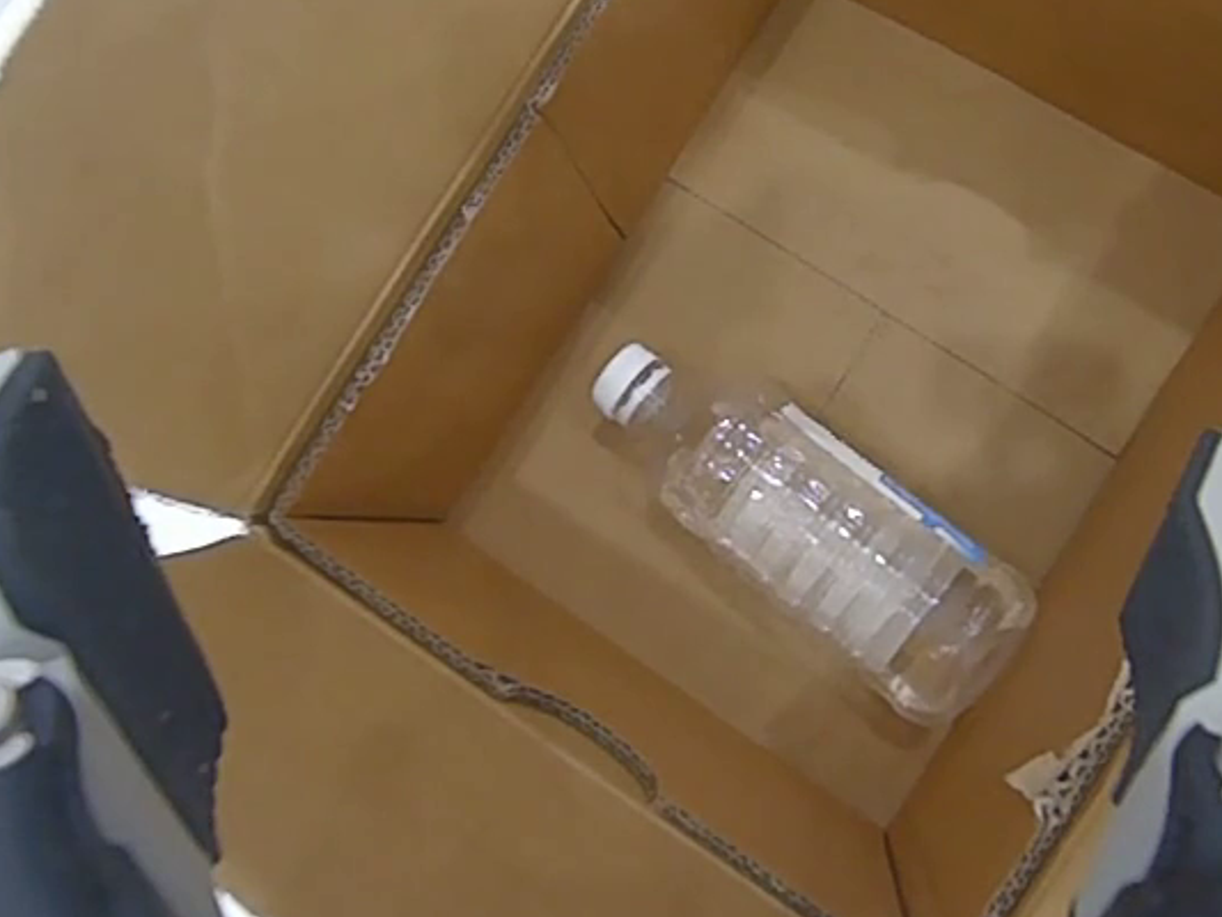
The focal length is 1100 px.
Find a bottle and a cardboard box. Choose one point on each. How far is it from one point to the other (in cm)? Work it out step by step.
Bottle: at (895, 583), depth ≈ 39.8 cm
Cardboard box: at (996, 37), depth ≈ 43.4 cm
Difference across the image ≈ 21.6 cm
Depth difference = 43.4 - 39.8 = 3.6 cm
Straight-line distance = sqrt(difference across the image^2 + depth difference^2) = sqrt(21.6^2 + 3.6^2) = 21.9 cm
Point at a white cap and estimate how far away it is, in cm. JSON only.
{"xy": [620, 381], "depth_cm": 42.6}
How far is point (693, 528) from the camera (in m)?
0.43
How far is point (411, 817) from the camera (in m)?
0.23
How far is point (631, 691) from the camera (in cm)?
40.0
